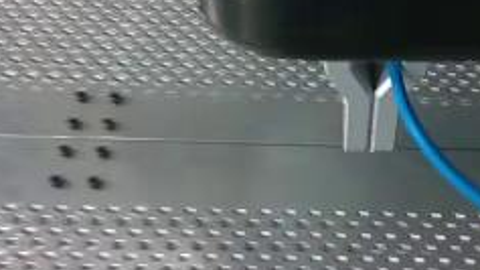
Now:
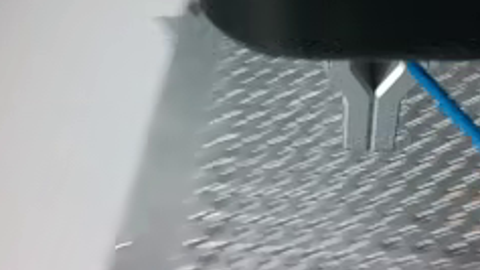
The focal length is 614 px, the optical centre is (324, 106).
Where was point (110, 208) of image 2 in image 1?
out of view
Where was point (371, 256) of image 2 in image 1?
out of view
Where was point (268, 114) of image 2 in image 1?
out of view
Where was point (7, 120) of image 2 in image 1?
out of view
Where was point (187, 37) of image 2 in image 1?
out of view
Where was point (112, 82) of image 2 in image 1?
out of view
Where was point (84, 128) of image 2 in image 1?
out of view
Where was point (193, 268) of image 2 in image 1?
out of view
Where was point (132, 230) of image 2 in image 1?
out of view
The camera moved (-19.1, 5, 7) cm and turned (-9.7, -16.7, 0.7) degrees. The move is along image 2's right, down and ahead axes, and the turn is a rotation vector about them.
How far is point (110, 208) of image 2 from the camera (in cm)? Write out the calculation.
In image 1: out of view, so can't triangulate
Depth by eye ≈ 45.4 cm
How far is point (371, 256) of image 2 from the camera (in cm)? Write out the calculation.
In image 1: out of view, so can't triangulate
Depth by eye ≈ 39.4 cm
